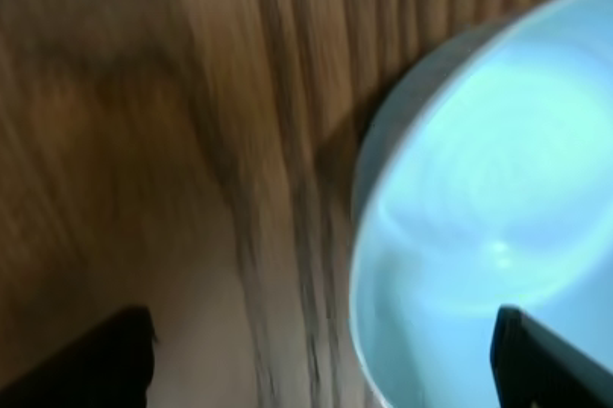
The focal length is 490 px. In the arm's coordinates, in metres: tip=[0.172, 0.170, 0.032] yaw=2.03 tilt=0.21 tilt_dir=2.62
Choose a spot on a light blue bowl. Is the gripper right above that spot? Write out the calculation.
Light blue bowl: pixel (566, 155)
Spot straight below the gripper: (292, 218)
Error right in the image ≈ 0.084 m
Error up in the image ≈ 0.016 m
Image right, in the arm's axes = (cos(yaw), sin(yaw)) = (cos(2.03), sin(2.03)) = (-0.443, 0.896)
Image up, in the arm's axes = (-sin(yaw), cos(yaw)) = (-0.896, -0.443)
Move = error right × image right + error up × image up = 0.084 × (-0.443, 0.896) + 0.016 × (-0.896, -0.443) = (-0.052, 0.068) m
Target = tip + move = (0.172, 0.170) + (-0.052, 0.068) = (0.120, 0.238) m
Distance to move = √((-0.052)² + 0.068²) = 0.086 m
Lined up (within 0.02 m)? 0.086 ≥ 0.02, so no
